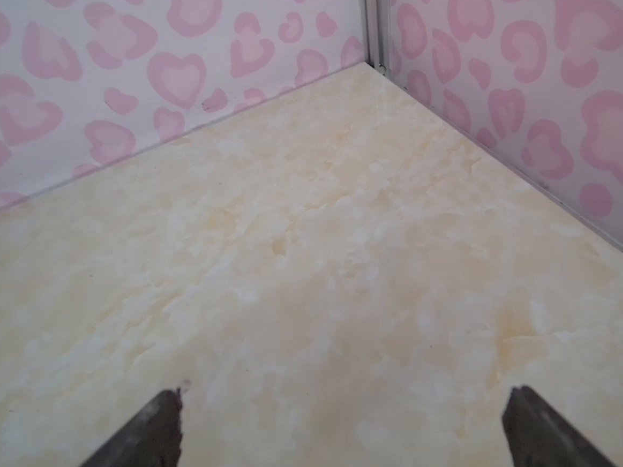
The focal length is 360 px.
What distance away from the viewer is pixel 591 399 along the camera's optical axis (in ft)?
0.73

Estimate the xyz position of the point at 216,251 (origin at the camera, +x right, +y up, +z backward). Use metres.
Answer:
(-0.090, -0.016, -0.360)

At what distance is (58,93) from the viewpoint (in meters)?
0.45

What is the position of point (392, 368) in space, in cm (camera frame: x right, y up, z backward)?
(5.9, -9.0, -26.1)

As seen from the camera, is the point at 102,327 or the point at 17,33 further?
the point at 17,33

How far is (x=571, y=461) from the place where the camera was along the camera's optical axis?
0.07 metres

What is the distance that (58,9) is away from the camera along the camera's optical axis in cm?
39.7

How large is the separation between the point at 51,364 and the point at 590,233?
0.46 m

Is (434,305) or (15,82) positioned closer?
(434,305)

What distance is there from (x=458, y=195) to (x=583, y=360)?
0.531 ft

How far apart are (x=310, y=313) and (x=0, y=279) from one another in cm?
32.7

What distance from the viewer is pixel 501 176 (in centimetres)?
34.5

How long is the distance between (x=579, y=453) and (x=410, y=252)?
251 mm

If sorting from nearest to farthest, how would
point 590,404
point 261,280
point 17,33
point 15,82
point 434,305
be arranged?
point 590,404, point 434,305, point 261,280, point 17,33, point 15,82

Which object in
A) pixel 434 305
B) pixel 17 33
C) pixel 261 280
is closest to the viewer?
pixel 434 305

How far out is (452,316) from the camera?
274 millimetres

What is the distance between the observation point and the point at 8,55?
40.7 centimetres

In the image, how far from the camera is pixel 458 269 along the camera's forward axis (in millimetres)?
296

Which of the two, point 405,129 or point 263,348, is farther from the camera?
point 405,129

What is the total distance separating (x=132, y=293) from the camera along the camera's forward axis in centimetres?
35.0

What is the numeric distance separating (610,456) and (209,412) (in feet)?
0.83

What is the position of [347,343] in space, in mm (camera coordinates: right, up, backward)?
(28, -77, -279)

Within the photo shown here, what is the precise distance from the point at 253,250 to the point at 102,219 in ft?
0.63
